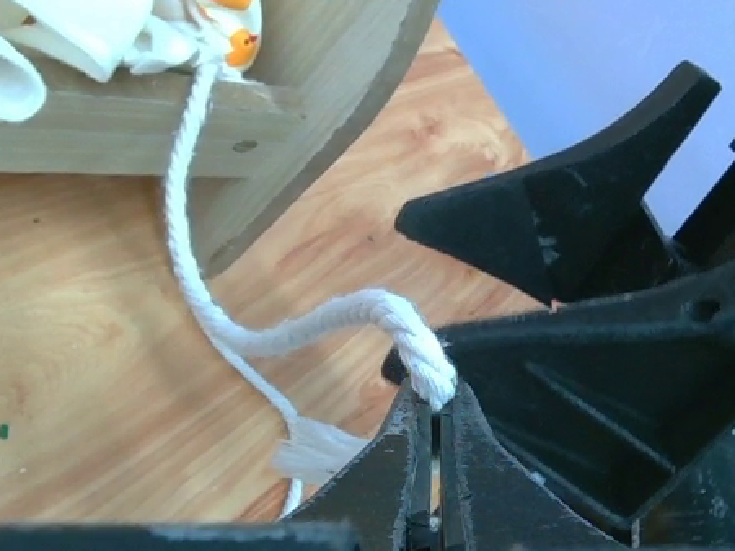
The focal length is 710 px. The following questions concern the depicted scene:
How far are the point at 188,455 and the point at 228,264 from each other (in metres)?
0.10

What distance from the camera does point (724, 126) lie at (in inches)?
21.73

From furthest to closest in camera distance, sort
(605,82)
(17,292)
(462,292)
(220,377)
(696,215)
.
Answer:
(605,82) → (462,292) → (220,377) → (17,292) → (696,215)

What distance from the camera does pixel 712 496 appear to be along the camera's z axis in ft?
1.02

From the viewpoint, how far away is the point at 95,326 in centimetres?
32.9

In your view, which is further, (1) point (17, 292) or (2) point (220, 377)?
(2) point (220, 377)

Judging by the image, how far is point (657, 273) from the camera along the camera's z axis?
9.08 inches

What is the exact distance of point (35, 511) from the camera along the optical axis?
283 mm

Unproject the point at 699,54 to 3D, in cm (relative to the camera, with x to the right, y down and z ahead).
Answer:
(26.6, -17.7, 54.6)

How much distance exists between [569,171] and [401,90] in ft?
1.04

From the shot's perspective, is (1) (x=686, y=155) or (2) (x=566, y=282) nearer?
(2) (x=566, y=282)

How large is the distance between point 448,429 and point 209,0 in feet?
0.67

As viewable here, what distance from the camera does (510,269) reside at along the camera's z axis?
10.56 inches

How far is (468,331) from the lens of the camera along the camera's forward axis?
176 millimetres

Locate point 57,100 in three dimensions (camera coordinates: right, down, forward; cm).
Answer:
(-9.3, -5.3, 22.8)

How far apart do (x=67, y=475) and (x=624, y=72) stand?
0.52m

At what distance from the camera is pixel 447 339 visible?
17.8cm

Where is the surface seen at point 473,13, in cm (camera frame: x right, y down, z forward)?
(9.8, -23.9, 65.0)

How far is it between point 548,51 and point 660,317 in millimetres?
515

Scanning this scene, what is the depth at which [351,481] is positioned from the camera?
0.09 meters

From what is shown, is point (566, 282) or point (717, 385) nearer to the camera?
point (717, 385)

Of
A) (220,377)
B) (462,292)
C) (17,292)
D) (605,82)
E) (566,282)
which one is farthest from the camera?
(605,82)
